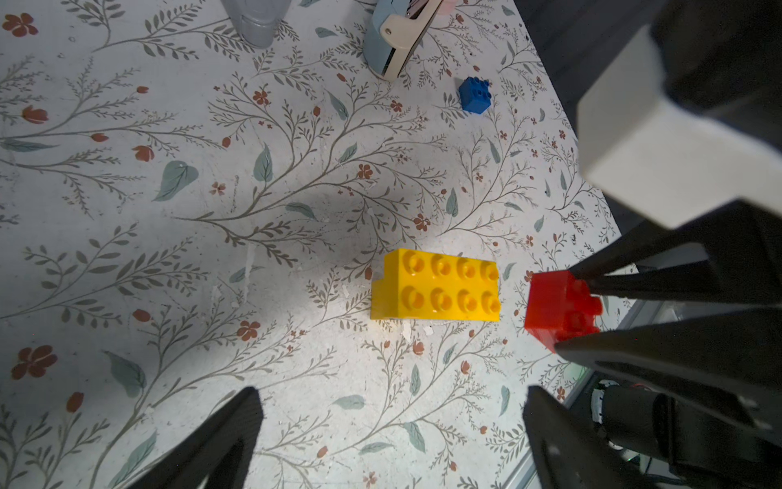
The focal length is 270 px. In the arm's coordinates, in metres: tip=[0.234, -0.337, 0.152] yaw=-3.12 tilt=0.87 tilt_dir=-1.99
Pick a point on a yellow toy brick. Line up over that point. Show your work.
Yellow toy brick: pixel (430, 286)
Where the gripper would land: (310, 363)
Offset right in the picture ≈ 0.032 m
Offset up in the picture ≈ 0.041 m
Picture right, in the arm's axes = (cos(yaw), sin(yaw)) = (cos(-3.12), sin(-3.12)) = (-1.000, -0.022)
Picture up, in the arm's axes = (-sin(yaw), cos(yaw)) = (0.022, -1.000)
Move = offset right × picture right + offset up × picture up = 0.032 × (-1.000, -0.022) + 0.041 × (0.022, -1.000) = (-0.031, -0.042) m
Goal = tip + move = (0.234, -0.337) + (-0.031, -0.042) = (0.203, -0.379) m
Length of the move = √((-0.031)² + (-0.042)²) = 0.052 m
Already lined up (within 0.02 m)? 0.052 ≥ 0.02, so no
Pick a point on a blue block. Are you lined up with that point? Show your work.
Blue block: pixel (473, 89)
Where the gripper would land: (310, 363)
Offset right in the picture ≈ 0.170 m
Offset up in the picture ≈ 0.294 m
Picture right, in the arm's axes = (cos(yaw), sin(yaw)) = (cos(-3.12), sin(-3.12)) = (-1.000, -0.022)
Picture up, in the arm's axes = (-sin(yaw), cos(yaw)) = (0.022, -1.000)
Move = offset right × picture right + offset up × picture up = 0.170 × (-1.000, -0.022) + 0.294 × (0.022, -1.000) = (-0.164, -0.298) m
Goal = tip + move = (0.234, -0.337) + (-0.164, -0.298) = (0.070, -0.635) m
Length of the move = √((-0.164)² + (-0.298)²) = 0.340 m
Lined up (within 0.02 m)? 0.340 ≥ 0.02, so no
